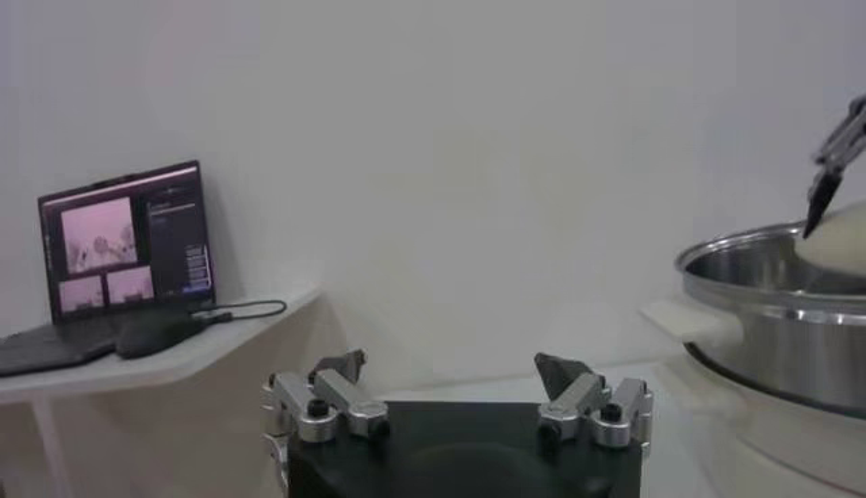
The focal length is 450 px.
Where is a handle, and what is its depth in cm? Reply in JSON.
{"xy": [693, 322], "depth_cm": 32.8}
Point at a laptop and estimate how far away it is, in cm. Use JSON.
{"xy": [125, 228], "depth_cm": 81.7}
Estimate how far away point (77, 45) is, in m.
0.83
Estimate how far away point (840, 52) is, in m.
0.61
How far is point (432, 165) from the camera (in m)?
0.73
